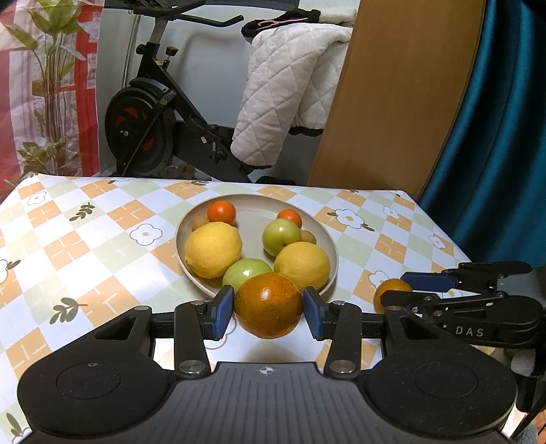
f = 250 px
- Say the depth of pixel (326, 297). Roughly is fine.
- Pixel (326, 297) appears at a camera distance of 29 centimeters.
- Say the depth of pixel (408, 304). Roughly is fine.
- Pixel (408, 304) appears at a camera distance of 18 centimeters.
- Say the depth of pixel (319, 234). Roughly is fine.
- Pixel (319, 234) appears at a camera distance of 34 centimeters.
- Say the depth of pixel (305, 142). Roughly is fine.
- Pixel (305, 142) appears at a camera distance of 119 centimeters.
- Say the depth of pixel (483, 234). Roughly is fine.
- Pixel (483, 234) appears at a camera distance of 45 centimeters.
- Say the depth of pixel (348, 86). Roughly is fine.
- Pixel (348, 86) appears at a camera distance of 51 centimeters.
